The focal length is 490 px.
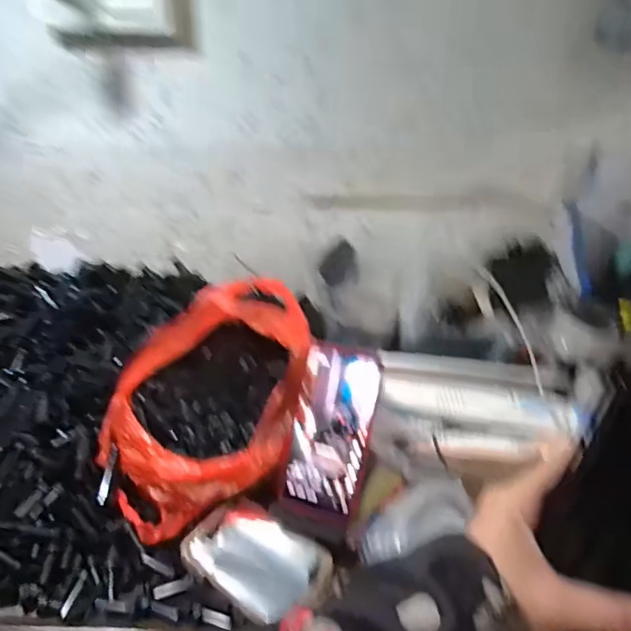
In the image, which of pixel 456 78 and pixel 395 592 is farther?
pixel 456 78

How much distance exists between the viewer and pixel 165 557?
484 mm

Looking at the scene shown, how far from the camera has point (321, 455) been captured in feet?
1.609

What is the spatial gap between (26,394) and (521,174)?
0.738m

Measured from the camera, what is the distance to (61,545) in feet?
1.596

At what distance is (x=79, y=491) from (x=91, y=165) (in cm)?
52.3

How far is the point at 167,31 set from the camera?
640mm

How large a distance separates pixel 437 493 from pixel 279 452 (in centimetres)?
16.4

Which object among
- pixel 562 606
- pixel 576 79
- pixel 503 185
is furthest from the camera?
pixel 503 185

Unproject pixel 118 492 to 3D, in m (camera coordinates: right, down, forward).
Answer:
(-0.210, 0.188, 0.523)

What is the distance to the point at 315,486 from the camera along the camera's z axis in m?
0.488

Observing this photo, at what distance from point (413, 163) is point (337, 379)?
0.385 metres

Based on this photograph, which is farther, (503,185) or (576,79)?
(503,185)

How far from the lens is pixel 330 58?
26.39 inches

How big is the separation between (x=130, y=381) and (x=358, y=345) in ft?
1.108

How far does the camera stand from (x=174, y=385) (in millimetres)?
588

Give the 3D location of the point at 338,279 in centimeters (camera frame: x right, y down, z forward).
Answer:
(3.3, -5.2, 70.8)

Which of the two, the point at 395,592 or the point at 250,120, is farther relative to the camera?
the point at 250,120

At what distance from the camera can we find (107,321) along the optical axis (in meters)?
0.776

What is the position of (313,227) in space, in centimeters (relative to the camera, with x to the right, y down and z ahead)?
(-0.4, -14.0, 78.2)

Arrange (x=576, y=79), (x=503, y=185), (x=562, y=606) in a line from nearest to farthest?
(x=562, y=606) → (x=576, y=79) → (x=503, y=185)

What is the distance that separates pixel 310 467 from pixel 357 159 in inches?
17.99

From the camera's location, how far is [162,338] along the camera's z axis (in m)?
0.630
